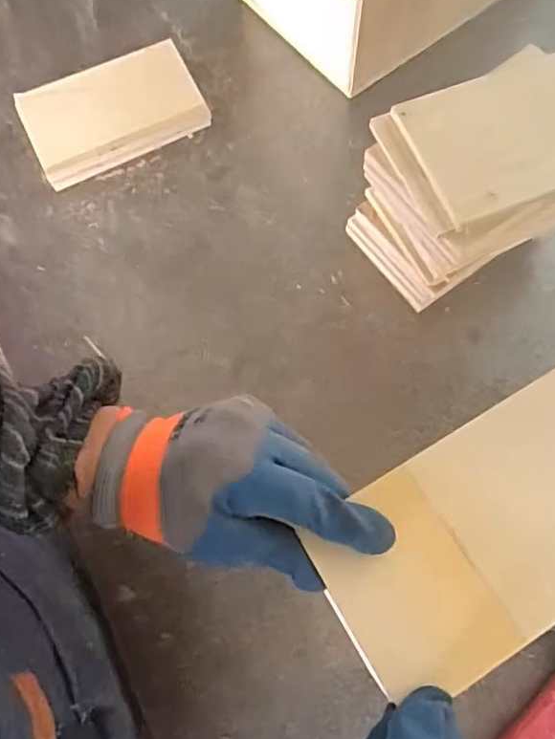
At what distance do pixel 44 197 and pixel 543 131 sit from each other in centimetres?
49.6

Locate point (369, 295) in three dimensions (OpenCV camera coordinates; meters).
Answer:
(0.094, -0.075, 0.600)

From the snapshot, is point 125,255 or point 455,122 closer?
point 455,122

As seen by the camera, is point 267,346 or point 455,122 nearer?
point 455,122

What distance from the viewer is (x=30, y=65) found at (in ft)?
2.297

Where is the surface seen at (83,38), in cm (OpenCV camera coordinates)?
(-21.8, -37.4, 69.3)

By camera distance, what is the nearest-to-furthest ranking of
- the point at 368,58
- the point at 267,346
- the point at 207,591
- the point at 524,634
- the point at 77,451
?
the point at 524,634
the point at 77,451
the point at 207,591
the point at 267,346
the point at 368,58

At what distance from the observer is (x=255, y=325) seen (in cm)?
59.7

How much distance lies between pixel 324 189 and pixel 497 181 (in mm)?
247

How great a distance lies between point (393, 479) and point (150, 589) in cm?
28.7

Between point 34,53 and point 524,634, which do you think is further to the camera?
point 34,53

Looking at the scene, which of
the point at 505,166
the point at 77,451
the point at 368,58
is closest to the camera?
the point at 77,451

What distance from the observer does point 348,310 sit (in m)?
0.596

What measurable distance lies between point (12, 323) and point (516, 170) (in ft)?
1.631

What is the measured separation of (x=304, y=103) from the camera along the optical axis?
2.313ft

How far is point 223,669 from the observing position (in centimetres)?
50.1

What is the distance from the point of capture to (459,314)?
59.5 centimetres

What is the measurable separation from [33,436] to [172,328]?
0.946 ft

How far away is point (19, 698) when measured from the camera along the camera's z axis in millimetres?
348

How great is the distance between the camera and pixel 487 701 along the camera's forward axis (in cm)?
47.5

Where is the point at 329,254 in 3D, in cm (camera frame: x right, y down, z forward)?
(5.5, -11.9, 61.7)

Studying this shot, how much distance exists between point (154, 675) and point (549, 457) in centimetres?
37.2

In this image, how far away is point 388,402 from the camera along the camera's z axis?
1.862 feet
